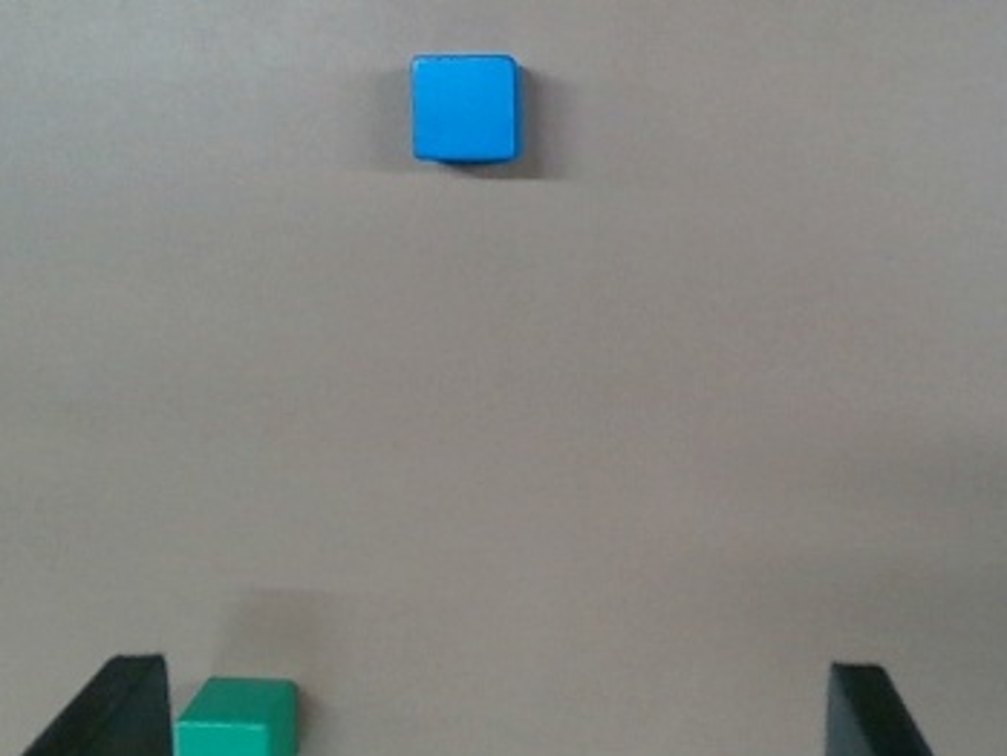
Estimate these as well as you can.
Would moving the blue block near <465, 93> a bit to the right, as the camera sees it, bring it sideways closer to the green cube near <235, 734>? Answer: no
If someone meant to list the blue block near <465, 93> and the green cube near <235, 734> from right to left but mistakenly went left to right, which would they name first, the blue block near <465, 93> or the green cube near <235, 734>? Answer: the green cube
